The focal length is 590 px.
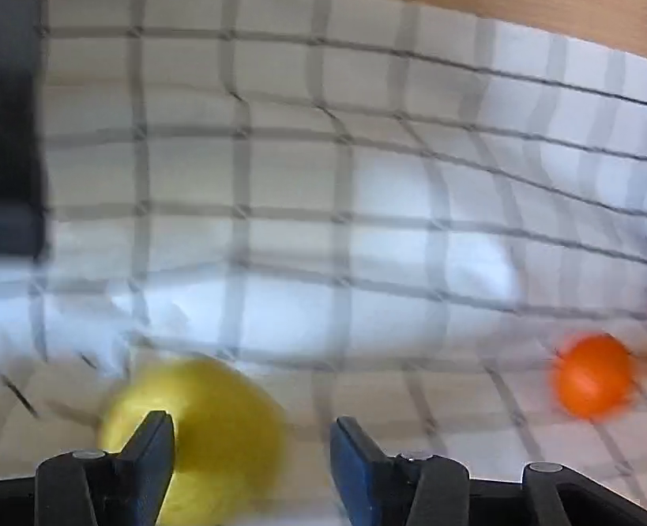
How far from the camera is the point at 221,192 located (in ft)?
0.909

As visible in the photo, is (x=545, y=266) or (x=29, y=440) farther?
(x=545, y=266)

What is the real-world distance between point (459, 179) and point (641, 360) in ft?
0.549

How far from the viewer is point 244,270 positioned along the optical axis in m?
0.266

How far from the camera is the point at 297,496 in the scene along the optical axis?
21.9 cm

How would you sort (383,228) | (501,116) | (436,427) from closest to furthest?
(436,427) < (383,228) < (501,116)

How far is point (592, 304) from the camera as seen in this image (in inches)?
13.20

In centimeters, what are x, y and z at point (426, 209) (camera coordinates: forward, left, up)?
(28.8, -5.1, 2.6)

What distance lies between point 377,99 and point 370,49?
0.029 m

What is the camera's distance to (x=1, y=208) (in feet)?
0.544

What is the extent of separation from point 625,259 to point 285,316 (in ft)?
0.768

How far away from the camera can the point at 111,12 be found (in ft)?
0.879

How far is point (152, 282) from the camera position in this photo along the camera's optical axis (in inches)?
10.30

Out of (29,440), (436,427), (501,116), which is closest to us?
(29,440)

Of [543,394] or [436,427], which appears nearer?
[436,427]

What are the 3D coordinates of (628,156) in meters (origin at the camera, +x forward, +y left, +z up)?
(0.367, -0.213, 0.074)

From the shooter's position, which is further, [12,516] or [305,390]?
[305,390]

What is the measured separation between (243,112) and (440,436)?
0.174m

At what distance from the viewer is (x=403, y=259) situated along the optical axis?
0.944ft

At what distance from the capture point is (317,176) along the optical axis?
0.915 feet

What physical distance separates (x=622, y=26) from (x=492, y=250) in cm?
18.3

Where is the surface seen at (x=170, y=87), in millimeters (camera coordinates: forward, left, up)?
(267, 71, 84)

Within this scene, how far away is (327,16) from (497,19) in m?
0.100
